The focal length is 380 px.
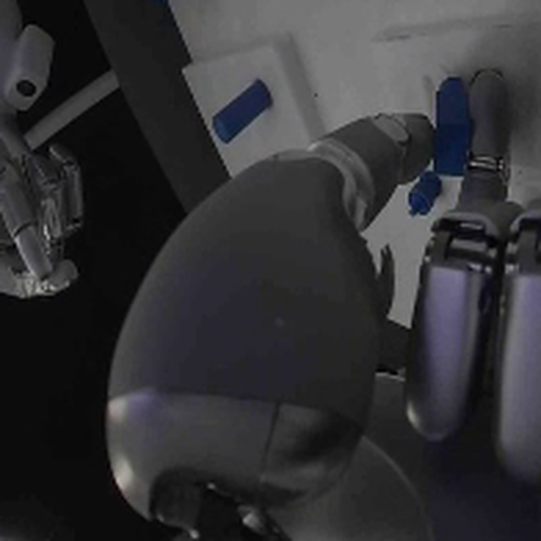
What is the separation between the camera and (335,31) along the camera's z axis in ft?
0.546

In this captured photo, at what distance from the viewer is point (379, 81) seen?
0.505 ft

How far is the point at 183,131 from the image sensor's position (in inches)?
17.28

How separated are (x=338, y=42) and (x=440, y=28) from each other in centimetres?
6.3

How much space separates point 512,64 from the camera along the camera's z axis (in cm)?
10.1

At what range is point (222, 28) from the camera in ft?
0.792

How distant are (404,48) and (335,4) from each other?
4.4 cm

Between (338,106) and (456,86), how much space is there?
8.9 cm

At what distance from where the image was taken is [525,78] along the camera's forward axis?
0.100 metres

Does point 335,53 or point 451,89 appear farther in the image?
point 335,53

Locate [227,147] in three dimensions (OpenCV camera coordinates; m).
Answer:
(-0.038, -0.080, 0.313)

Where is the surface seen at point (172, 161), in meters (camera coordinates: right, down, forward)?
(-0.147, -0.121, 0.547)

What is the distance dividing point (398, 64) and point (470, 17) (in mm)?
36

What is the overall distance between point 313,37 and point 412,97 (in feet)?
0.216

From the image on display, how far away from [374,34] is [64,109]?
39.88 inches

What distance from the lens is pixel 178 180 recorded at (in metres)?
0.577

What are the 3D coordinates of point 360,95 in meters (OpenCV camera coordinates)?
(0.044, -0.071, 0.179)

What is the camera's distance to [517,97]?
0.107 meters

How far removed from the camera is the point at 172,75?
1.241 feet
